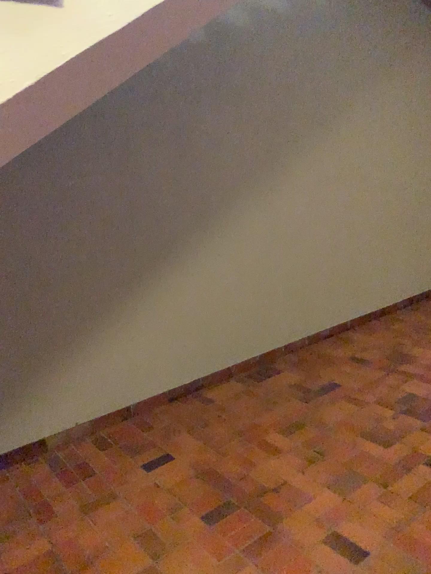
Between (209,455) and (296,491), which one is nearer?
(296,491)

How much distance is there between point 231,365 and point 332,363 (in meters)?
0.83

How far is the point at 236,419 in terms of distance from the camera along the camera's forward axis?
3.21m

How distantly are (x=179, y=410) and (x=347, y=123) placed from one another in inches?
119

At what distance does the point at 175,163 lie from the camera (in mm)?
3459

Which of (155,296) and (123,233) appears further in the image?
(155,296)

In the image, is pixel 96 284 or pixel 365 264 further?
pixel 365 264

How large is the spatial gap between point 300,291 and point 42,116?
3268 millimetres

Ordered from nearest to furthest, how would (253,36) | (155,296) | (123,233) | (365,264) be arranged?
(123,233) → (155,296) → (253,36) → (365,264)

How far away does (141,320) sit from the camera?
3447 mm

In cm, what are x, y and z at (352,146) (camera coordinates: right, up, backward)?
(131, 129, -458)

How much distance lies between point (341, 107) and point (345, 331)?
2.11 metres

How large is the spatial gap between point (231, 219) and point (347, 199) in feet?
4.71

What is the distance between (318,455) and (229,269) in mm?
1642

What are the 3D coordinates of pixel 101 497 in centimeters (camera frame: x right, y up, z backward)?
(-60, -115, -254)

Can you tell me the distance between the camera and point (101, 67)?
4.71ft

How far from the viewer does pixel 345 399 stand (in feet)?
10.9

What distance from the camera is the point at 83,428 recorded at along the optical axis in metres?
3.25

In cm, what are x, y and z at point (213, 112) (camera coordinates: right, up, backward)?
(-1, 126, -360)

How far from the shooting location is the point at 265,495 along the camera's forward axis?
2.43 m

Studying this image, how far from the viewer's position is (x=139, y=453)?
115 inches

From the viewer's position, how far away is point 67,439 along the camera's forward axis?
10.3 ft

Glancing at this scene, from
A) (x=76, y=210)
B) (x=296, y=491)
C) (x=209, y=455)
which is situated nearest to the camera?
(x=296, y=491)
